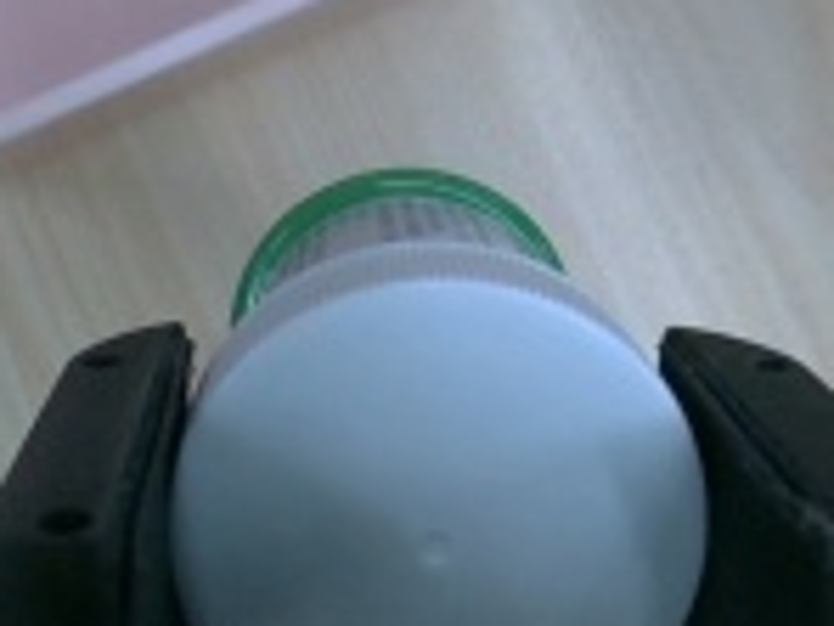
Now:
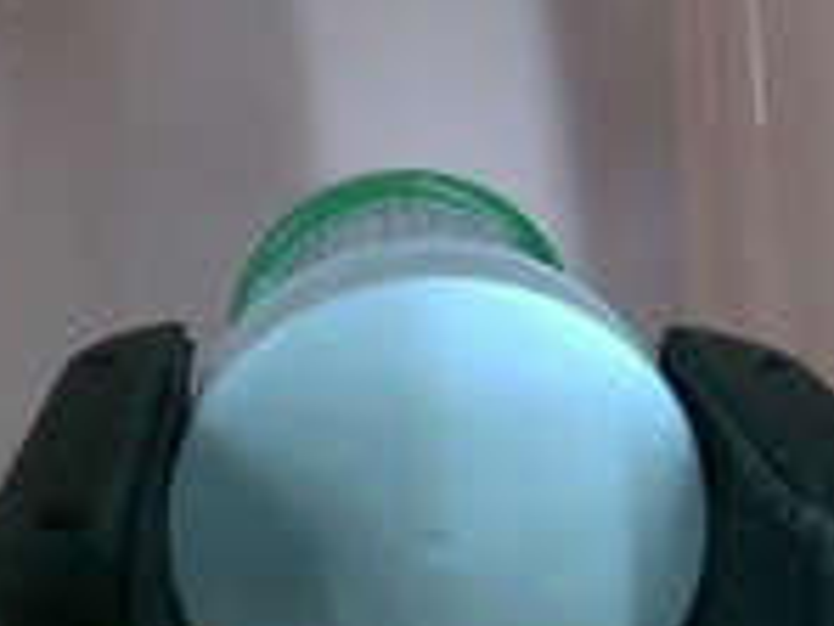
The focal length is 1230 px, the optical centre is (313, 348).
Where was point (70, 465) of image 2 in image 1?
on the gripper
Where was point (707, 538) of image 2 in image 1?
on the gripper
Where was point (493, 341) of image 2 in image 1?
moved
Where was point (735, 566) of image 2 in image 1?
on the gripper
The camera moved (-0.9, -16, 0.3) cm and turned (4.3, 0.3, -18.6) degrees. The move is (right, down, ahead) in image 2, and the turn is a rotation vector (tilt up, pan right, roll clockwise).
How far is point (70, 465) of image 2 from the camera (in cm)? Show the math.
Match in image 1: it moves with the camera, so can't triangulate
Depth ≈ 7.9 cm
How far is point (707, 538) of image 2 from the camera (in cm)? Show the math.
Match in image 1: it moves with the camera, so can't triangulate
Depth ≈ 8.3 cm
